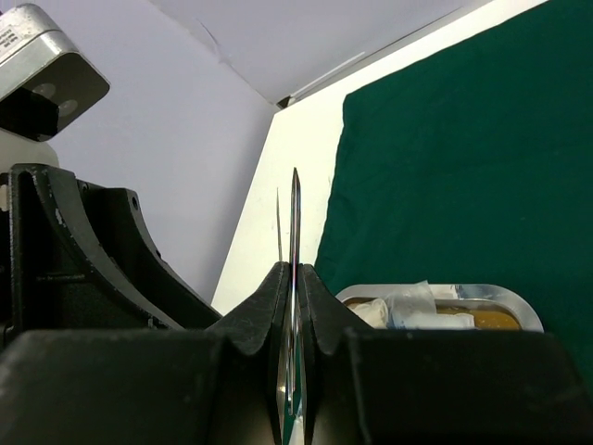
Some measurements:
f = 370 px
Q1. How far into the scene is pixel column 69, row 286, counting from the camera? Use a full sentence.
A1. The z-distance from the camera to pixel column 69, row 286 is 125 mm.

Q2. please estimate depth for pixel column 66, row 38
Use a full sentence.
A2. Pixel column 66, row 38 lies at roughly 139 mm from the camera.

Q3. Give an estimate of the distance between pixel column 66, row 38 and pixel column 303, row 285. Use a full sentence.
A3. In the real scene, pixel column 66, row 38 and pixel column 303, row 285 are separated by 131 mm, point to point.

